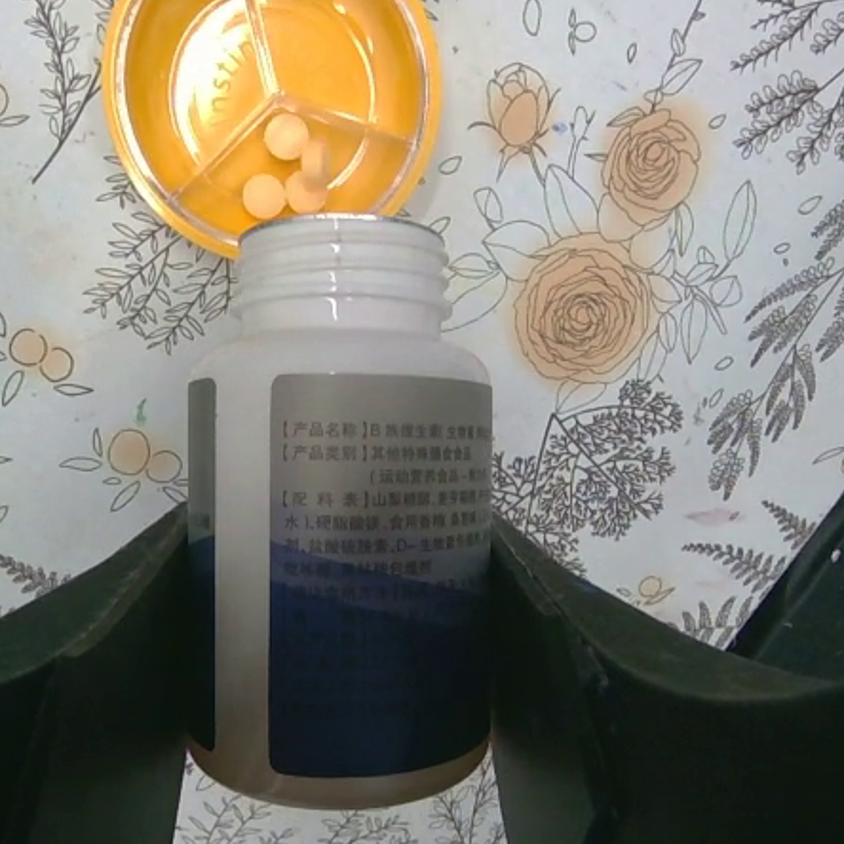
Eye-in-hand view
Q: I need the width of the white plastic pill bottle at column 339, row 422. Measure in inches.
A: 1.8 in
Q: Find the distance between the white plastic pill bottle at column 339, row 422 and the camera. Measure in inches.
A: 4.0 in
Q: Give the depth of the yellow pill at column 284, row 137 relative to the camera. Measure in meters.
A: 0.174 m
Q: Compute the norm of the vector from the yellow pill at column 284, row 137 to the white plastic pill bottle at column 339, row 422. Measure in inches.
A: 4.0 in
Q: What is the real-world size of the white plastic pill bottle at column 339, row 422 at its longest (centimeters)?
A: 8.3 cm
